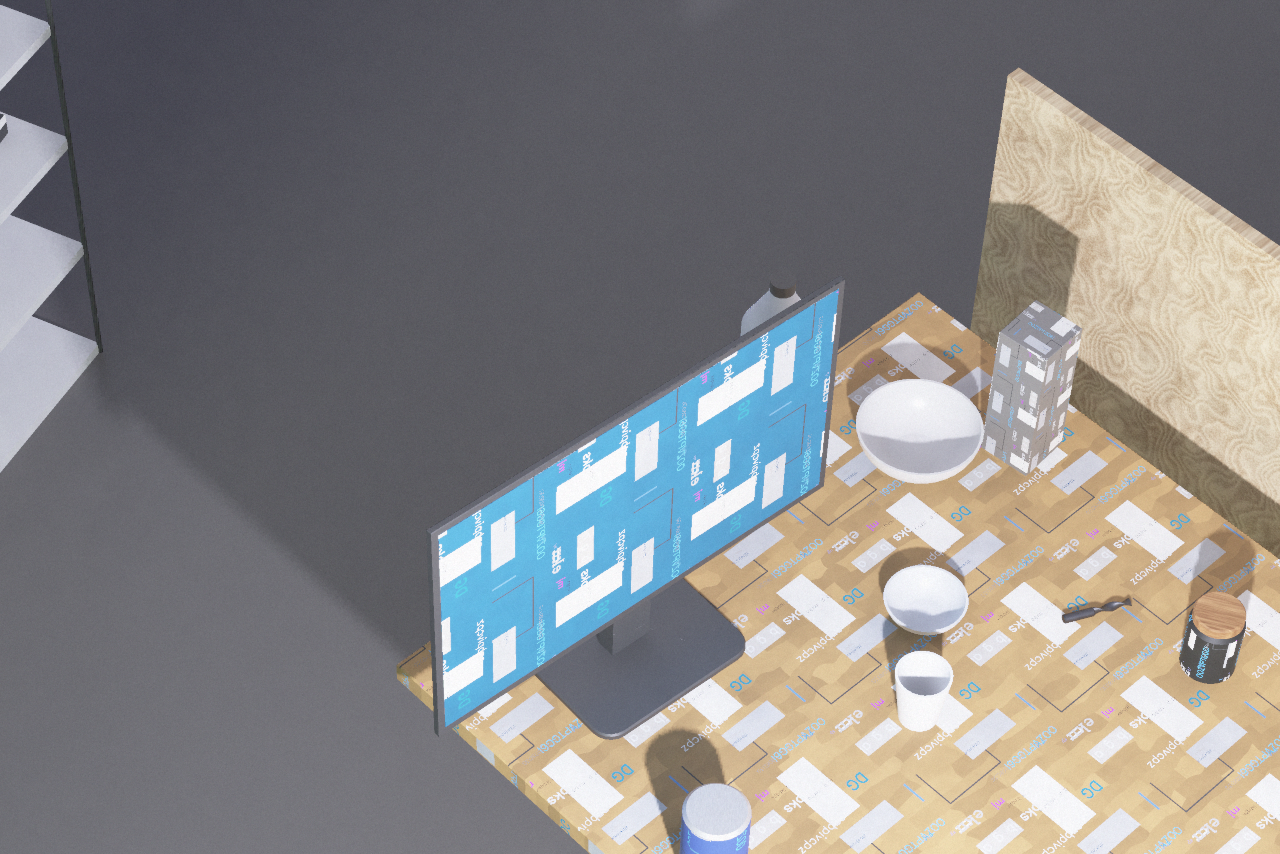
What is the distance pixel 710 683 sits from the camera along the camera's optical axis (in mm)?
3721

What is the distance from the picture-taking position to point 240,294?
5079 mm

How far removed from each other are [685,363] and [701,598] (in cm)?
125.3

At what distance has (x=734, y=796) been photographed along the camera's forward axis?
348.7 cm

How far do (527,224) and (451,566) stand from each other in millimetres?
1895

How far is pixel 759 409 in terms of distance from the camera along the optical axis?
358.8 centimetres

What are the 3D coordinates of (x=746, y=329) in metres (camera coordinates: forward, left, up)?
(3.756, -0.122, 0.112)

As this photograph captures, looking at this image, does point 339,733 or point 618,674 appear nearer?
point 618,674

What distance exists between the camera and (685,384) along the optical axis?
11.313 ft

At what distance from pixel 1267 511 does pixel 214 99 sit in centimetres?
207.5

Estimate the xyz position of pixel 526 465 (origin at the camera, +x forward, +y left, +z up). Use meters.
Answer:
(4.865, 0.169, -0.057)

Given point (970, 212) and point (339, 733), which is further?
point (970, 212)

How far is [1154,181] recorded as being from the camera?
152.92 inches

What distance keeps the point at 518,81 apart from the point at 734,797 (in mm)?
2174

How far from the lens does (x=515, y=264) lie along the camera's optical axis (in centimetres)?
513.5

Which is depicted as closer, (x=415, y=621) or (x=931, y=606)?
(x=931, y=606)

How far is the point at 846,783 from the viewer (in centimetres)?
363.5
